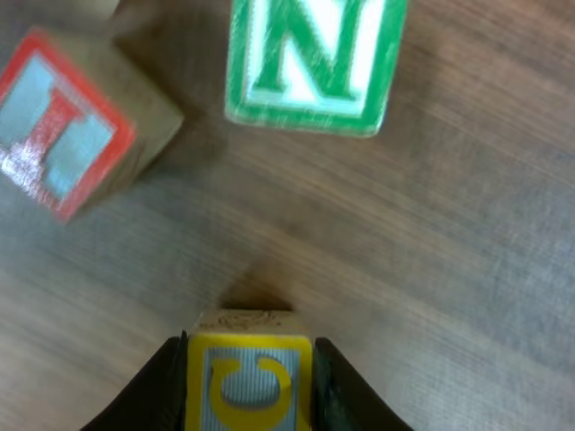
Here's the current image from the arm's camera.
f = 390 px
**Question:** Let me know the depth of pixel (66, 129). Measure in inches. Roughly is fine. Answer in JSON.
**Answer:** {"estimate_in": 3}

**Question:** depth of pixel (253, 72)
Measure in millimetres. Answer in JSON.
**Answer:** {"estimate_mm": 71}

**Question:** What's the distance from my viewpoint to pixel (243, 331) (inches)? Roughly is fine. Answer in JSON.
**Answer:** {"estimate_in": 4}

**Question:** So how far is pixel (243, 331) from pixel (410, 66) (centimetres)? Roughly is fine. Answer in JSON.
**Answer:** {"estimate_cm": 7}

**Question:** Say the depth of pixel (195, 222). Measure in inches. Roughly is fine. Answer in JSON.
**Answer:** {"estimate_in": 5}

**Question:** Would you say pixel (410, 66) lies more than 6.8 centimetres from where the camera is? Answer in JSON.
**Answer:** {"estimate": true}

